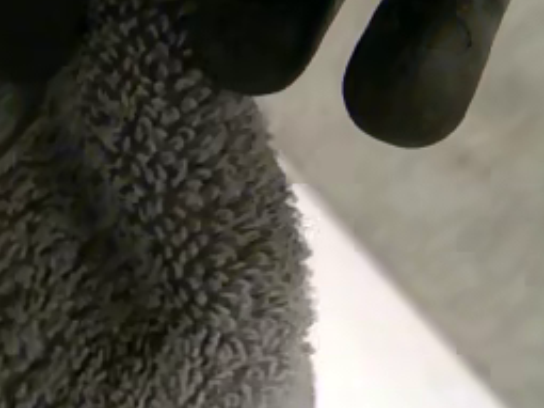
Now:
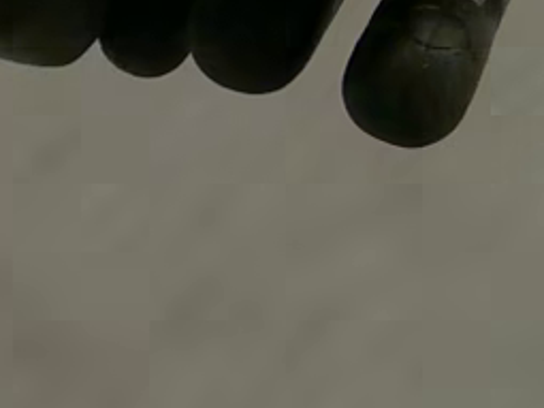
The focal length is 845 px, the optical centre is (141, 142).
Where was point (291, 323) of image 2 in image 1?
out of view
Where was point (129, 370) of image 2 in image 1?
out of view
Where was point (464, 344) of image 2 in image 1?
out of view
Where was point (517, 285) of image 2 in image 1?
out of view
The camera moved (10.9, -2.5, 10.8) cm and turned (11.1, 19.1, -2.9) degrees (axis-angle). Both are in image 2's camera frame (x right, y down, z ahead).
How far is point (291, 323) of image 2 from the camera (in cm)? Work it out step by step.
In image 1: out of view, so can't triangulate
Depth by eye ≈ 54.0 cm
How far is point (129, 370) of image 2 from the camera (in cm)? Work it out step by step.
In image 1: out of view, so can't triangulate
Depth by eye ≈ 54.6 cm
